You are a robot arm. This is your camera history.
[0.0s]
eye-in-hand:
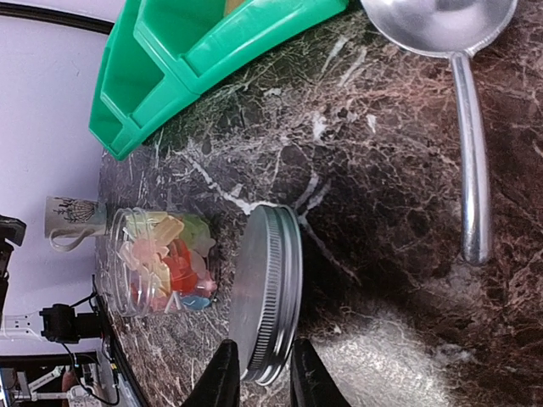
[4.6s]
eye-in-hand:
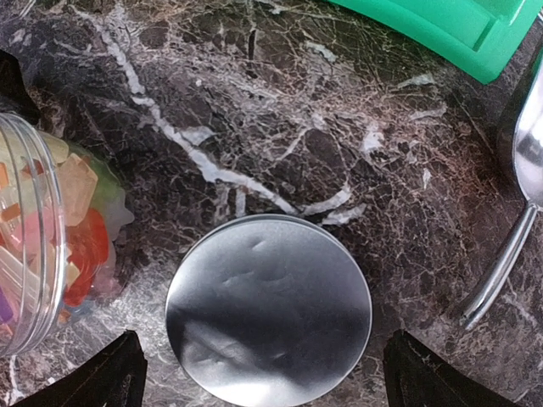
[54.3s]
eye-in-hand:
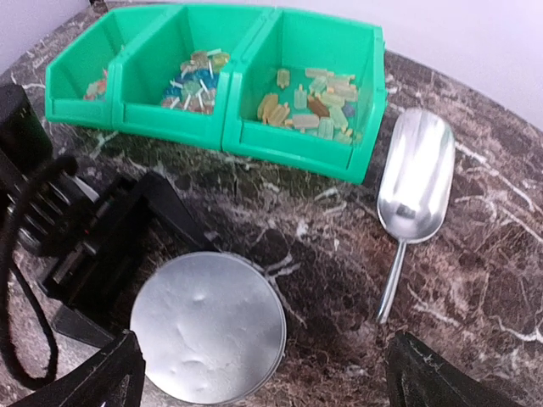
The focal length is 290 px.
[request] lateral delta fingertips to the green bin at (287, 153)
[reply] 1.9 centimetres to the right.
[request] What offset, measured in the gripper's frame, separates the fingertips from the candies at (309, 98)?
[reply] 4.8 centimetres to the right, then 6.2 centimetres up, then 26.0 centimetres forward.
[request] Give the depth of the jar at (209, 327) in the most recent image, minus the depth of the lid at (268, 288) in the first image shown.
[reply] 4.6 centimetres.
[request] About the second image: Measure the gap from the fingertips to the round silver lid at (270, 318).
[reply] 1.4 centimetres.
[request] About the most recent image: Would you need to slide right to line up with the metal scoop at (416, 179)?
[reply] Yes.
